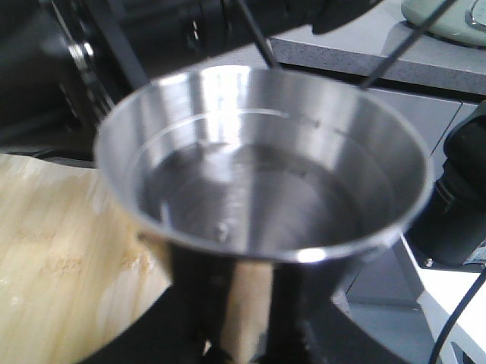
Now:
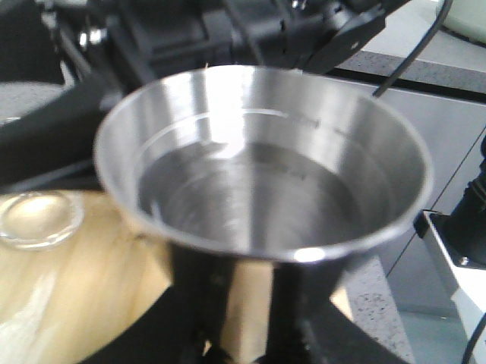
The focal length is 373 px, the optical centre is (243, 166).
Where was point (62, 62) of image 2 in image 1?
out of view
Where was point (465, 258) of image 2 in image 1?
[429, 260]
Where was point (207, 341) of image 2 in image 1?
on the gripper
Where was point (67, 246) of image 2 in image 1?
out of view
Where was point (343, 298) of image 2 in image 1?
hidden
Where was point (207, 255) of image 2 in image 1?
on the gripper
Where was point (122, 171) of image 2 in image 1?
moved
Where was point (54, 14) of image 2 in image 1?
out of view
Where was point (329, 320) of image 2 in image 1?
on the gripper
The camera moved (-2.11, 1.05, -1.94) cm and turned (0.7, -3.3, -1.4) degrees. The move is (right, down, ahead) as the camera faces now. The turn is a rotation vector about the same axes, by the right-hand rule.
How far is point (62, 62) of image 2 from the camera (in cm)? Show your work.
Match in image 1: out of view, so can't triangulate
Depth by eye ≈ 21.1 cm
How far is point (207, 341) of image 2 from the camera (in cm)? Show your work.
Match in image 1: it moves with the camera, so can't triangulate
Depth by eye ≈ 6.8 cm
